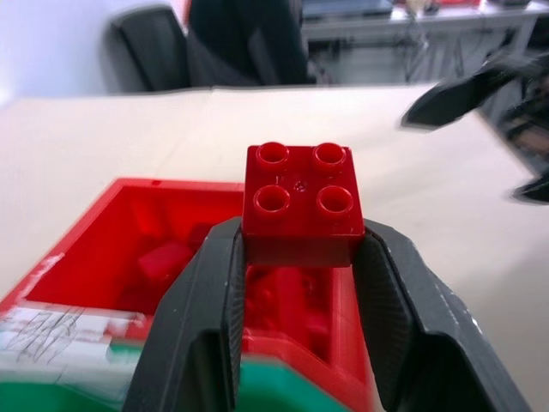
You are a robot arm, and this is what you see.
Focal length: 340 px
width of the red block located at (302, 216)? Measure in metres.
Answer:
Looks like 0.030 m.
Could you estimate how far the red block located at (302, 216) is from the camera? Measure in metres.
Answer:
About 0.087 m from the camera.
